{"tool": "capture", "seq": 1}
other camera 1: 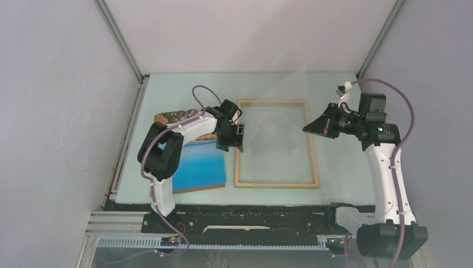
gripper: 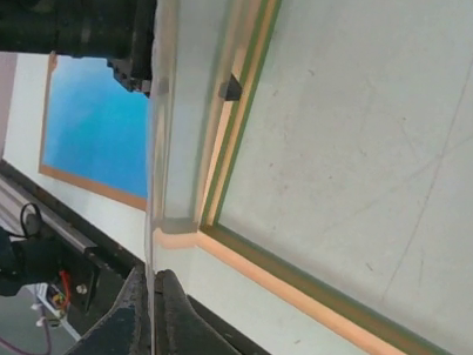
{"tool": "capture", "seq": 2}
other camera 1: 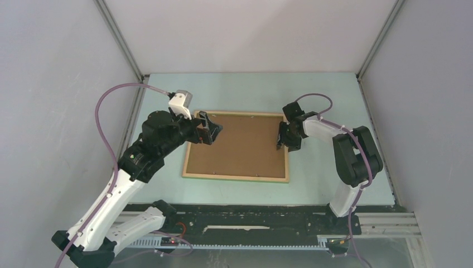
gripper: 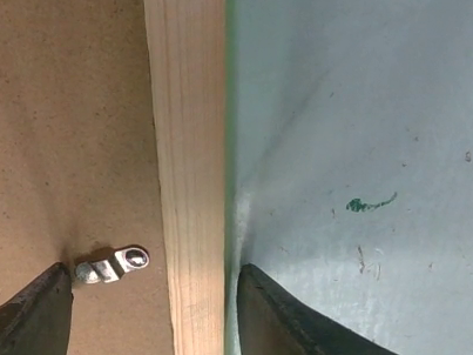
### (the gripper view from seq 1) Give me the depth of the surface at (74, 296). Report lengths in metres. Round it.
~0.65 m.

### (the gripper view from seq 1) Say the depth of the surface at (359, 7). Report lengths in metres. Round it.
~0.41 m.

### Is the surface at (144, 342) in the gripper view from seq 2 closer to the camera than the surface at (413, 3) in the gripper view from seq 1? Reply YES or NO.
YES.

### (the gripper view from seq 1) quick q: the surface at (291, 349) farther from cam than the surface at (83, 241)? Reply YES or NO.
NO.

